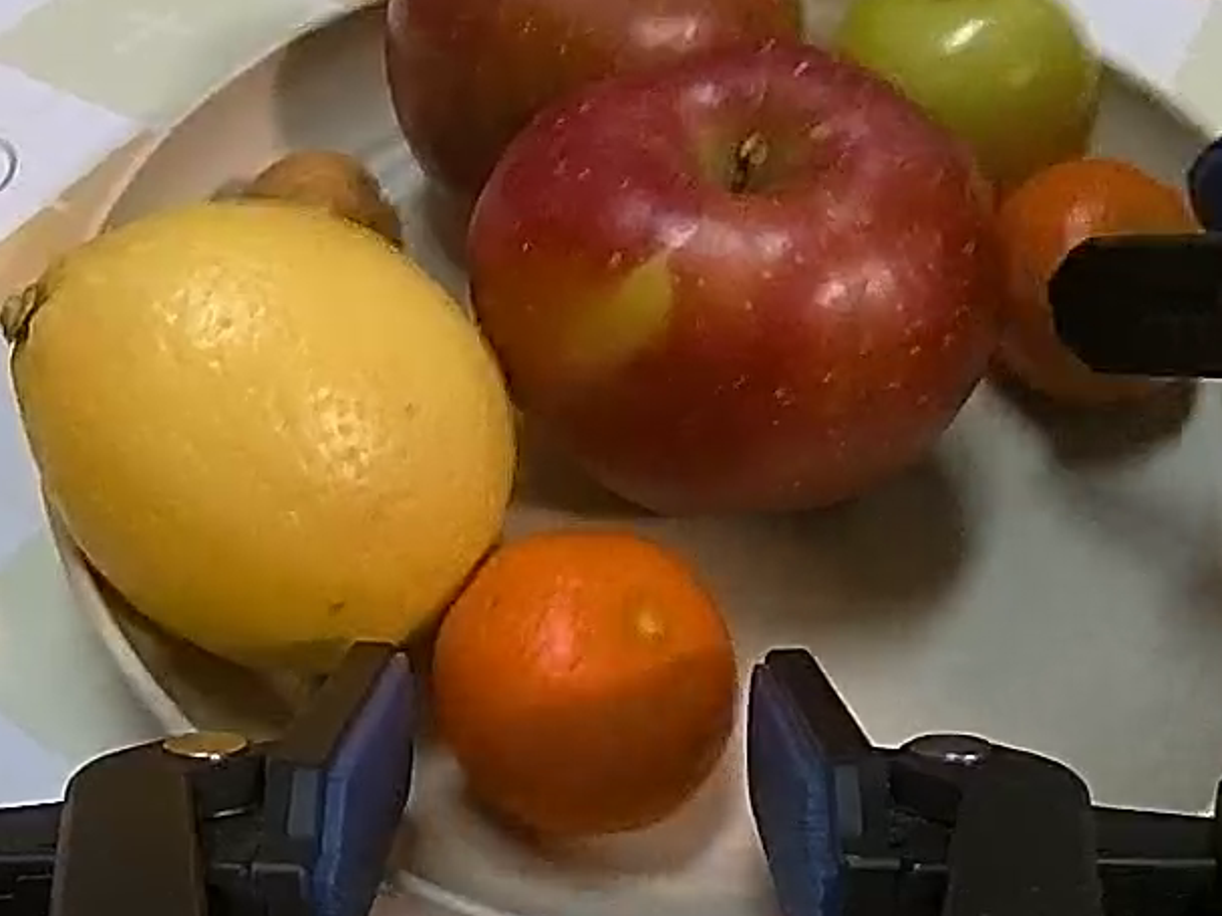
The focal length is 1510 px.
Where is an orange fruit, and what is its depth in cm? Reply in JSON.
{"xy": [584, 659], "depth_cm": 16.6}
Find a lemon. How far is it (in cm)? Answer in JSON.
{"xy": [260, 413], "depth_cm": 16.4}
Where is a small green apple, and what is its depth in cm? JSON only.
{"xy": [987, 51], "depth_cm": 23.2}
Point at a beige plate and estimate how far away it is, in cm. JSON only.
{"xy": [1088, 586], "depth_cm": 20.6}
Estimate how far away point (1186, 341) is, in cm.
18.0
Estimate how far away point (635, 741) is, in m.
0.17
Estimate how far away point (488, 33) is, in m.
0.22
